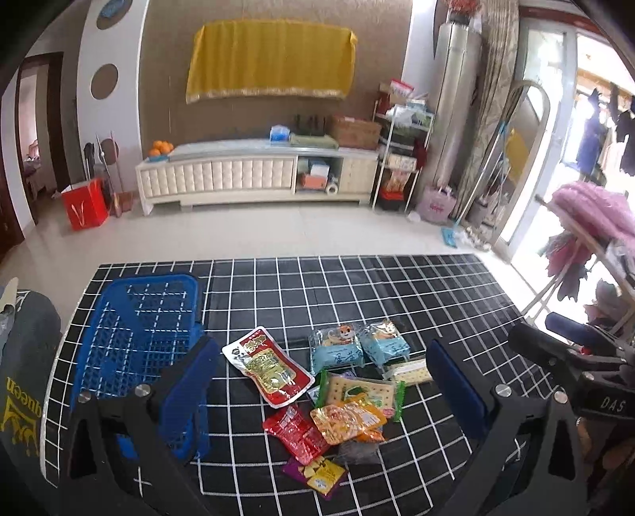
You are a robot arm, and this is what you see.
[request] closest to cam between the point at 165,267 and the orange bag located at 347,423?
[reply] the orange bag located at 347,423
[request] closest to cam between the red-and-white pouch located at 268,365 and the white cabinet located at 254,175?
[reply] the red-and-white pouch
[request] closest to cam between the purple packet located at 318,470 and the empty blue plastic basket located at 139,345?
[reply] the purple packet
